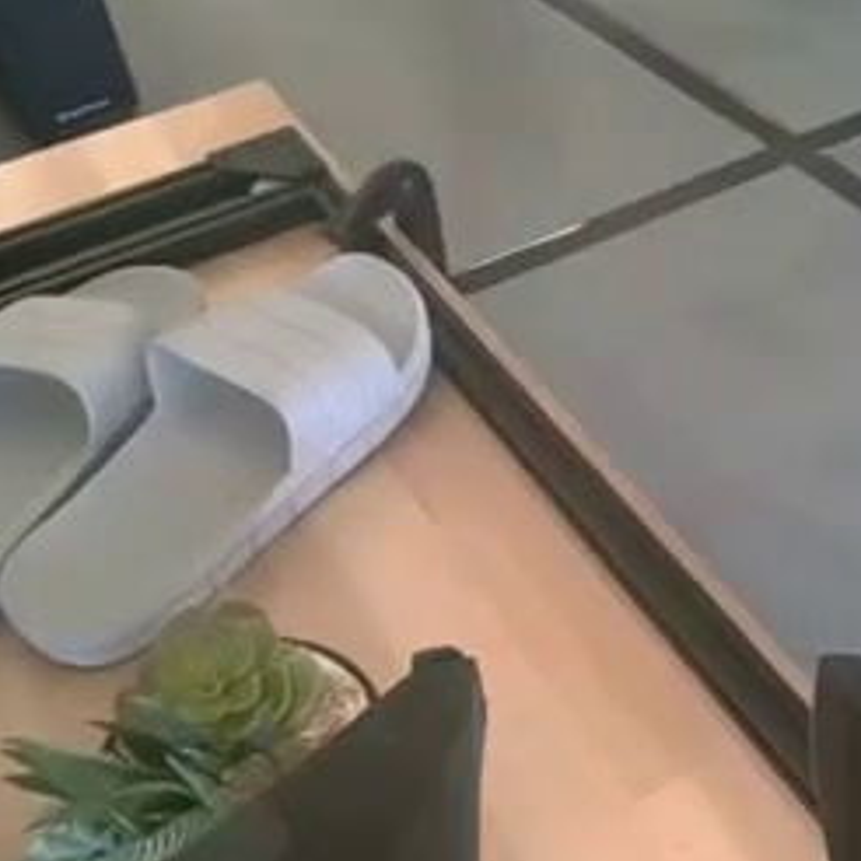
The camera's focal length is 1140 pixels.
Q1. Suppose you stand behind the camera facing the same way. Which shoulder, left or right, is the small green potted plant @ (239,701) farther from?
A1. right

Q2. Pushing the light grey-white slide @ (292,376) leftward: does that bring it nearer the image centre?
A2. no

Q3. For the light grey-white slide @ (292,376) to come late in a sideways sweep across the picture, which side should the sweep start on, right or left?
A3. right

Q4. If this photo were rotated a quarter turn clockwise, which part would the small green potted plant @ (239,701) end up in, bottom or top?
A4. top

